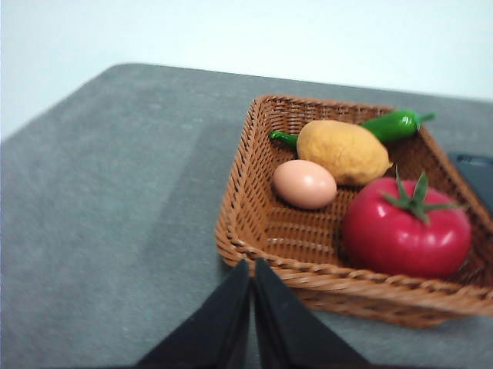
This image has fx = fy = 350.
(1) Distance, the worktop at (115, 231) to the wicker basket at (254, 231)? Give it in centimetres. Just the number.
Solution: 11.7
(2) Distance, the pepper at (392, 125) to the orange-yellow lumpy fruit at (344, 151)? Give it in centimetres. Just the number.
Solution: 8.5
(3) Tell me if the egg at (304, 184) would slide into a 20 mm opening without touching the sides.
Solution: no
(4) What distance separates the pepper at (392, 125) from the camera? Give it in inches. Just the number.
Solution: 14.9
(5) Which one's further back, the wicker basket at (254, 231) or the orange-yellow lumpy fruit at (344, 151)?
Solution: orange-yellow lumpy fruit
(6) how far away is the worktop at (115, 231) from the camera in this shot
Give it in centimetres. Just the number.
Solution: 29.3
